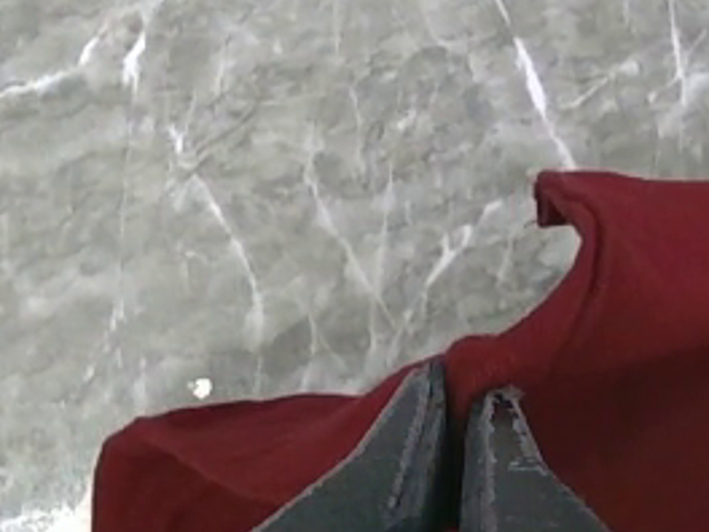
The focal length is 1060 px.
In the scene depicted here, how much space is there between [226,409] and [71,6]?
15.7 cm

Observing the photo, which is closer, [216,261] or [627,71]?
[216,261]

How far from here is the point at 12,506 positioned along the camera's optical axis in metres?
0.344

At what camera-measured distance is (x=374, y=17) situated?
396mm

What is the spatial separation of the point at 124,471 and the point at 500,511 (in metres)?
0.267

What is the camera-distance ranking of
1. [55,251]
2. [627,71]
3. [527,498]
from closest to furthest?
[527,498], [55,251], [627,71]

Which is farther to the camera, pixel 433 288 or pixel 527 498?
pixel 433 288

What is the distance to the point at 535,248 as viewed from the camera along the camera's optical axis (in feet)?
1.229

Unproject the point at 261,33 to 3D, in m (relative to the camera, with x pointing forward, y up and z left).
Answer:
(0.392, 0.084, 0.032)

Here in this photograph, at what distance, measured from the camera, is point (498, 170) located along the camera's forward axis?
382 mm

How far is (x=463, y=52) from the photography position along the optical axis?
0.394 m

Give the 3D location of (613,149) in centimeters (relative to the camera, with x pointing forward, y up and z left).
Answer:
(38.6, 4.4, -9.7)

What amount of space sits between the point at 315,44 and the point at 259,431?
14.5 centimetres

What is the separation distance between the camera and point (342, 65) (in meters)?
0.390

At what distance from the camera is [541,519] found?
0.297ft

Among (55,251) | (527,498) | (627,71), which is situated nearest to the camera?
(527,498)

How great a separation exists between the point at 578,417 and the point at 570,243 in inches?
2.63

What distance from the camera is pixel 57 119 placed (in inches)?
14.93

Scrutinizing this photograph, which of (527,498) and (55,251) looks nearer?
(527,498)

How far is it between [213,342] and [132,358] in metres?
0.026

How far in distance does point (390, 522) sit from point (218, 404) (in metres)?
0.258

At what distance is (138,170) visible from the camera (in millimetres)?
375

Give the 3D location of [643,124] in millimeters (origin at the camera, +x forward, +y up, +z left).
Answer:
(389, 54, -110)
